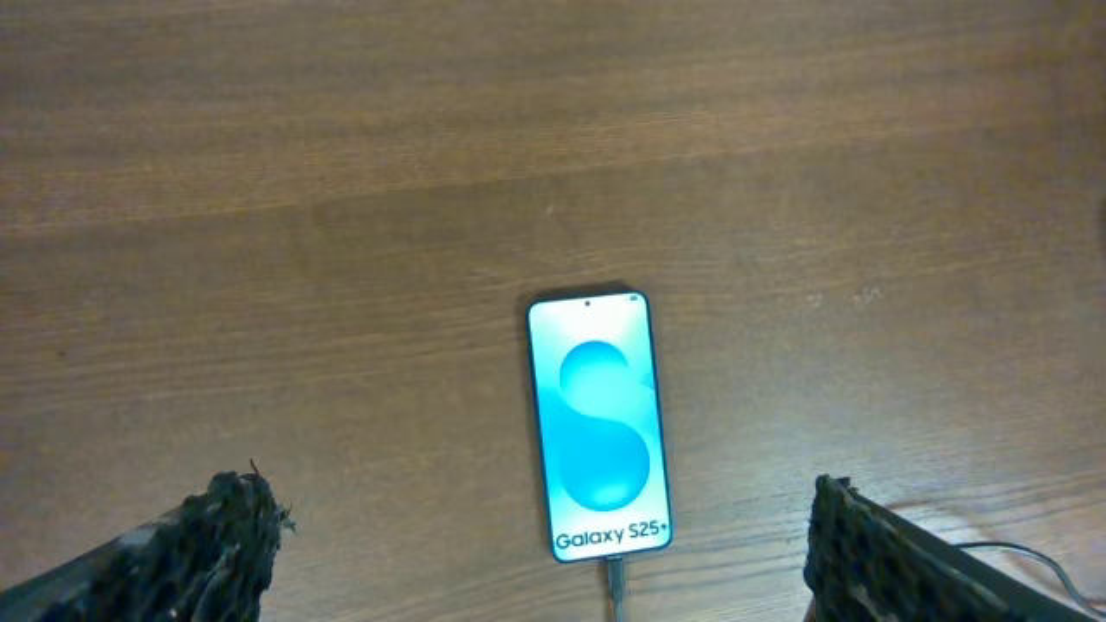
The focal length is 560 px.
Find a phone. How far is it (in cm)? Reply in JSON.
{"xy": [593, 360], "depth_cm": 33.9}
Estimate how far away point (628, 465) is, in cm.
33.9
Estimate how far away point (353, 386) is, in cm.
33.1
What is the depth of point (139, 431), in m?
0.316
